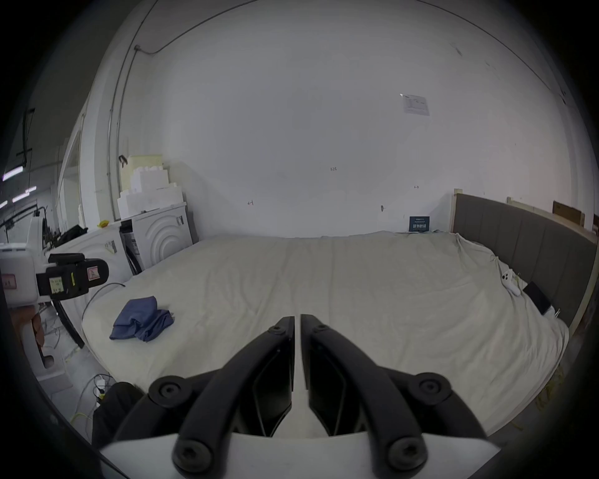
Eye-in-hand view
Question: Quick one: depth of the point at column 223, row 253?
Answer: Roughly 101.2 cm.

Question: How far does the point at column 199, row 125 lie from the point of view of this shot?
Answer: I'd say 117.9 cm.

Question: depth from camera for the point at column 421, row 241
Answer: Roughly 91.3 cm from the viewpoint.

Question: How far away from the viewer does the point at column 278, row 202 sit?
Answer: It's 129.1 cm away.

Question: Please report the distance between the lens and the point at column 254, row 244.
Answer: It's roughly 114.6 cm from the lens.

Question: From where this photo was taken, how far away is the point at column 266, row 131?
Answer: It's roughly 113.2 cm from the lens.

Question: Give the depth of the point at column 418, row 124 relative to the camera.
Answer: 92.0 cm, roughly.

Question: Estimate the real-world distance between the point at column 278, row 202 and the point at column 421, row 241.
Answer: Around 101.7 cm, point to point.

